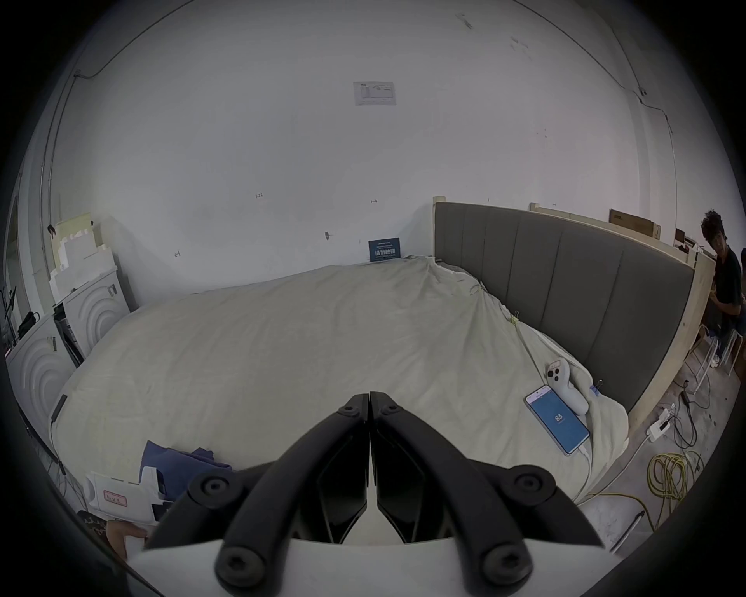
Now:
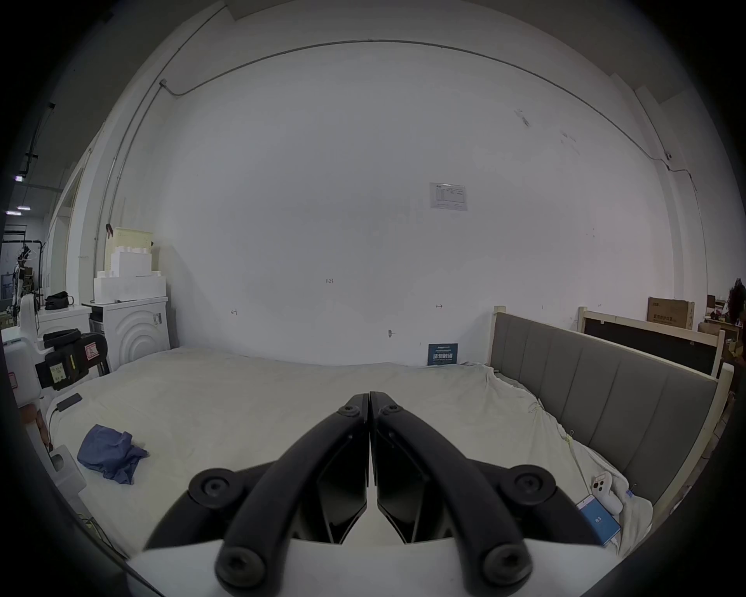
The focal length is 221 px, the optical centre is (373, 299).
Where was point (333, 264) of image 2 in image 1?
[260, 178]
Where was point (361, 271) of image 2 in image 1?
[288, 179]
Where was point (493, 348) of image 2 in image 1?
[435, 239]
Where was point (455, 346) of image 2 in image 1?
[396, 241]
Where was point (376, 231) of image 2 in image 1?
[299, 137]
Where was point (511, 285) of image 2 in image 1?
[451, 177]
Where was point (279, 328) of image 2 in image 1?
[221, 255]
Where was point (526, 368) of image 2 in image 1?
[466, 252]
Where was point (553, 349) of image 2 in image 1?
[490, 227]
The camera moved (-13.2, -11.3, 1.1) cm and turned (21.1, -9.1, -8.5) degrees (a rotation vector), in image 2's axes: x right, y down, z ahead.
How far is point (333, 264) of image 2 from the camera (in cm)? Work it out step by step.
Match in image 1: (260, 178)
Lens distortion: too large to triangulate
Depth by eye ≈ 119.1 cm
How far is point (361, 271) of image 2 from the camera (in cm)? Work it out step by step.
Match in image 1: (288, 179)
Lens distortion: too large to triangulate
Depth by eye ≈ 119.1 cm
